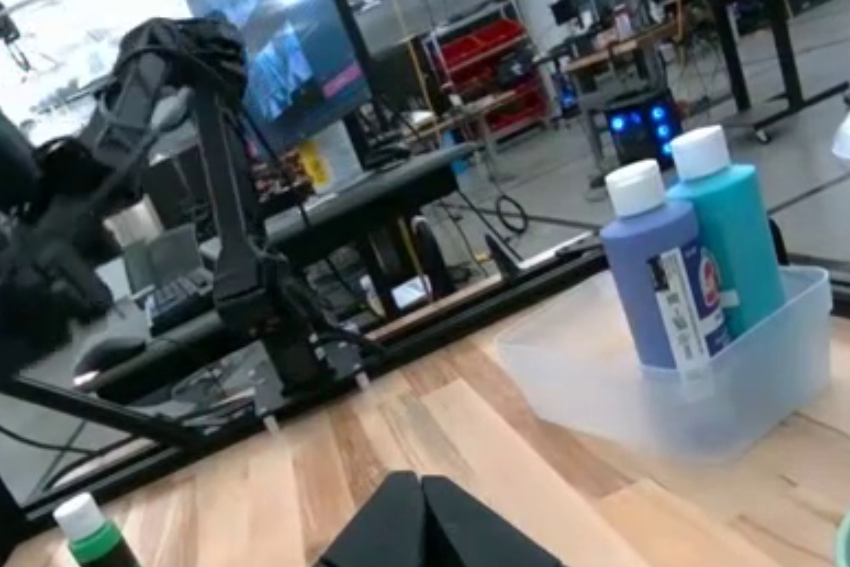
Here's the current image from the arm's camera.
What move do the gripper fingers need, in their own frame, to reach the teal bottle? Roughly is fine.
Right 186 mm, up 19 mm and forward 298 mm.
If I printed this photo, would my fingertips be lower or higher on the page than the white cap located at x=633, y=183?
Lower.
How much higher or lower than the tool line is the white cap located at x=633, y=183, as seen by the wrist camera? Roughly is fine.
Up 22 mm.
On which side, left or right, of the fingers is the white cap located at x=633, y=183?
Right.
